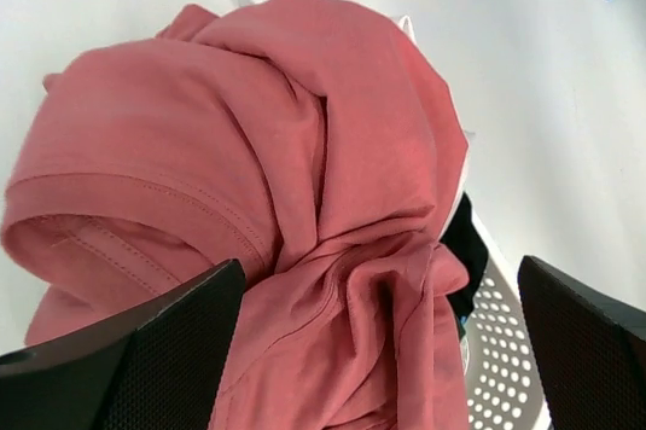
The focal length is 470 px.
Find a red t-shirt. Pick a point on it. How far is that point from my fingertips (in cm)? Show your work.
Where the fingertips would meet: at (378, 265), depth ≈ 14.9 cm
Red t-shirt: at (272, 157), depth ≈ 21.2 cm
Ahead = object depth - fingertip depth = 21.2 - 14.9 = 6.3 cm
Right of the fingertips ≈ -4.9 cm
Down from the fingertips ≈ -4.1 cm
Distance = sqrt(ahead^2 + right^2 + down^2) = sqrt(6.3^2 + (-4.9)^2 + (-4.1)^2) = 9.0 cm
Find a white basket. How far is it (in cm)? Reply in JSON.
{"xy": [507, 399], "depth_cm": 36.4}
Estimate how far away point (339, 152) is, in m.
0.22
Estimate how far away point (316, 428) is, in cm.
23.1
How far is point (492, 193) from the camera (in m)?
0.44
